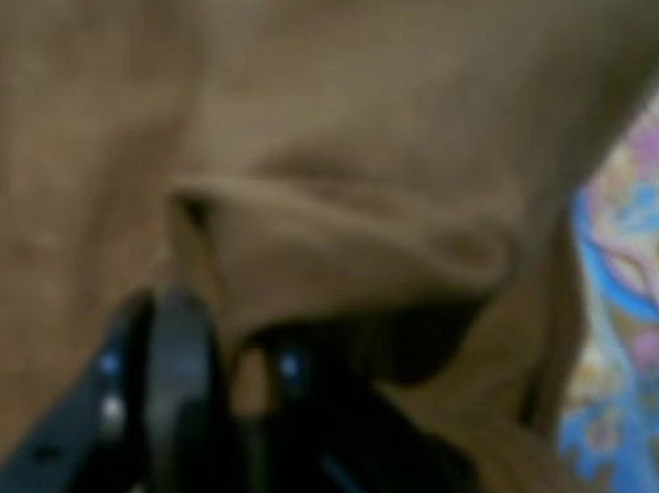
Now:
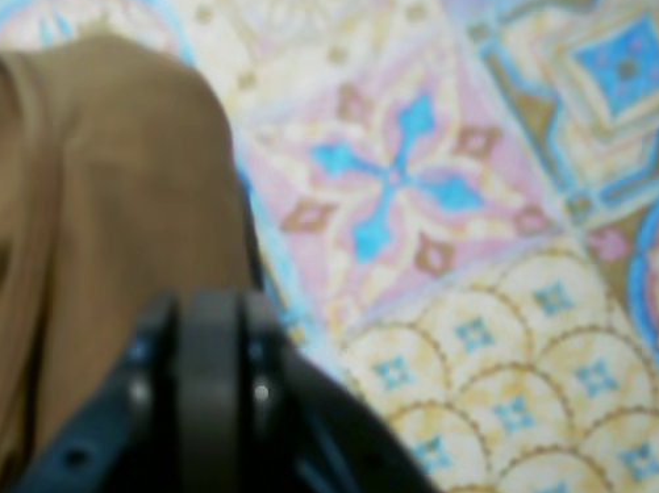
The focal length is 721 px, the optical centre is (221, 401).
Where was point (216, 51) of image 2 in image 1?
out of view
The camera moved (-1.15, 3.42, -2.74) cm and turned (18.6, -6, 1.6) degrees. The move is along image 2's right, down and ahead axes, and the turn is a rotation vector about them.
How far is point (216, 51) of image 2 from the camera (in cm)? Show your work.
In image 1: out of view, so can't triangulate
Estimated depth ≈ 26.7 cm
